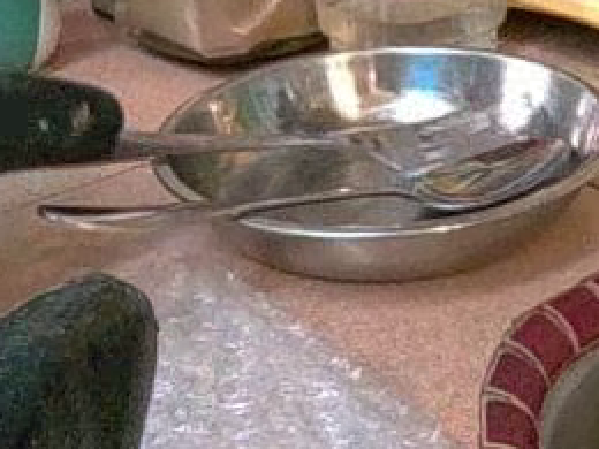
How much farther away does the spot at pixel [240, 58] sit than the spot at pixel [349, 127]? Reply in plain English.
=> Estimated 8.3 centimetres.
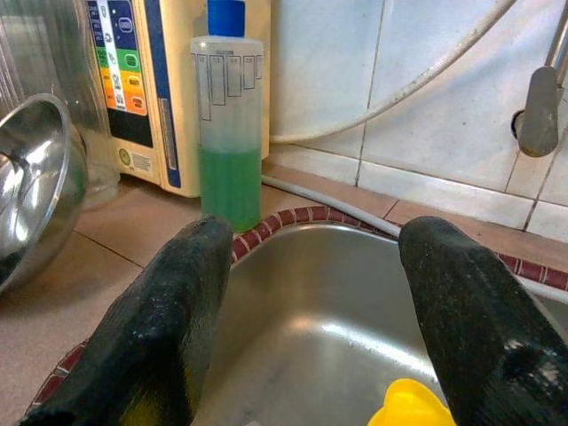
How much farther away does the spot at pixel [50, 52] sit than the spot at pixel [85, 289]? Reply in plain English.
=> Estimated 5.3 centimetres.
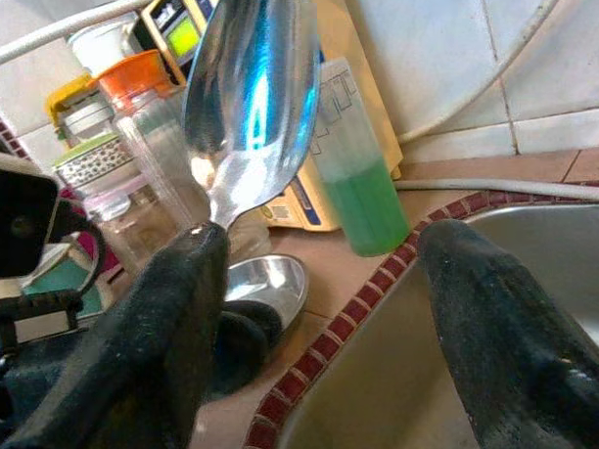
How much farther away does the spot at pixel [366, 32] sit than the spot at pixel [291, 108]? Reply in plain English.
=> Estimated 32.8 centimetres.
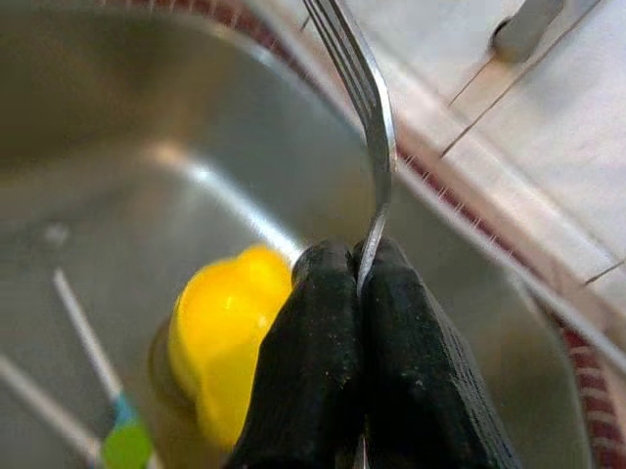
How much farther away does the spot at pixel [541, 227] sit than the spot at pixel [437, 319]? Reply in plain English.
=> Estimated 31.8 centimetres.
